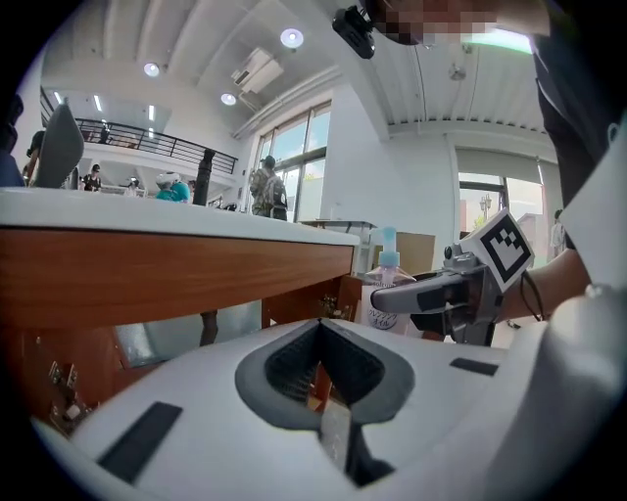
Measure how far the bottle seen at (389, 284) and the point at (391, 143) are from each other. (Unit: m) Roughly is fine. approx. 2.86 m
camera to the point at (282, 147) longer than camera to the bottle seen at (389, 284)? yes
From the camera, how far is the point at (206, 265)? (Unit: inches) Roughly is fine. approx. 5 in
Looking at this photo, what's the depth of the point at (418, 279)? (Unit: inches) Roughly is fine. approx. 7 in
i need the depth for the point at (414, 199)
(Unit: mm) approx. 1915 mm
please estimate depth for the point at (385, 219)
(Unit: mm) approx. 2182 mm
